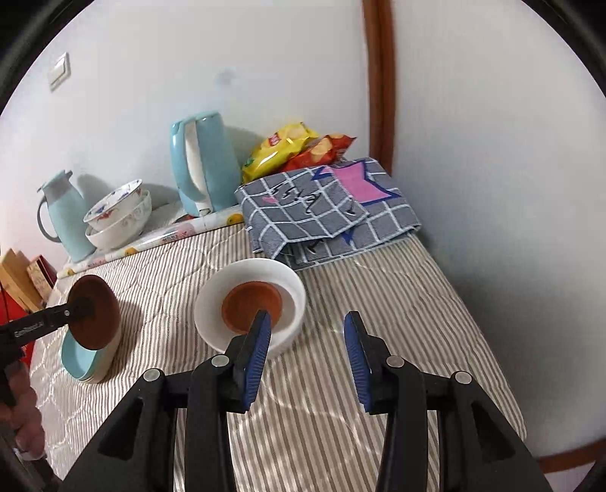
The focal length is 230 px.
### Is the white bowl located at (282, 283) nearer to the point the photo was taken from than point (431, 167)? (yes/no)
yes

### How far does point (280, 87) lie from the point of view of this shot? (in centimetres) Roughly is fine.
43 cm

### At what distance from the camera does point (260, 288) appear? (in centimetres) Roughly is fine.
27 cm

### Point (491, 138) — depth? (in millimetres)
240 mm

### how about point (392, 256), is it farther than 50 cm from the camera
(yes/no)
no

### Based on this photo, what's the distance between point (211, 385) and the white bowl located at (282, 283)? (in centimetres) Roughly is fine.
20 cm

